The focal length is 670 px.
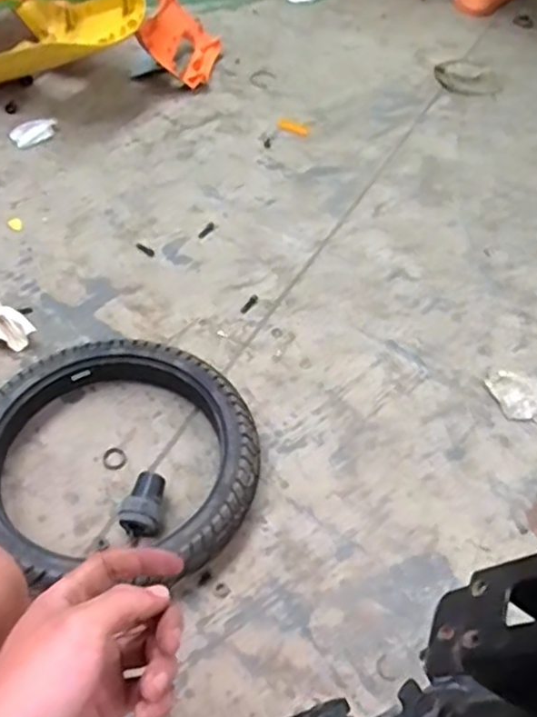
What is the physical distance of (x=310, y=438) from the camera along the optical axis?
929 mm

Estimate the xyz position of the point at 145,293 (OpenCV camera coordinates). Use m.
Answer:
(-0.197, -0.105, 1.080)

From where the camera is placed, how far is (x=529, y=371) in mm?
1024

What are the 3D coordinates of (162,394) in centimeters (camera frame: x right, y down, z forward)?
(-15.1, 5.2, 95.3)

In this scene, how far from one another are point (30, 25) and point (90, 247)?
2.314ft

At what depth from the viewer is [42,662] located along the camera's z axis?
29.9cm

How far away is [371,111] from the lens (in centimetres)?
143.8

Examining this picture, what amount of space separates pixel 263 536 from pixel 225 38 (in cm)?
121.3

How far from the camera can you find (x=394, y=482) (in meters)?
0.892

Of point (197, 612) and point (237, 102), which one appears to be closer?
point (197, 612)

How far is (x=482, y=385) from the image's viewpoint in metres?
1.000

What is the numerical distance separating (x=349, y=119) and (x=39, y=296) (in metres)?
0.761

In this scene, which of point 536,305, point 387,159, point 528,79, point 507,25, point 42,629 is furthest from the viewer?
point 507,25

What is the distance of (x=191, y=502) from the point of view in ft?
2.854

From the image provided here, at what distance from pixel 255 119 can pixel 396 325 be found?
0.589 meters

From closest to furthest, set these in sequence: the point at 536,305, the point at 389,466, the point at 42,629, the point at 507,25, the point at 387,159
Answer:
the point at 42,629, the point at 389,466, the point at 536,305, the point at 387,159, the point at 507,25

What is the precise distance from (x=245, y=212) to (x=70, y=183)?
321 mm

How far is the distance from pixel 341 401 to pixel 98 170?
640 mm

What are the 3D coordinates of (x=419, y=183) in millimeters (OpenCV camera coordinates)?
(292, -339, 1318)

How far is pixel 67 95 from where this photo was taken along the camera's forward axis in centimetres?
135.8

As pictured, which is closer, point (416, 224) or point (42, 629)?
point (42, 629)

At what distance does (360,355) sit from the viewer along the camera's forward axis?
3.380ft

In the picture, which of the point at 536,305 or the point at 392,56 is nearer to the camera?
the point at 536,305
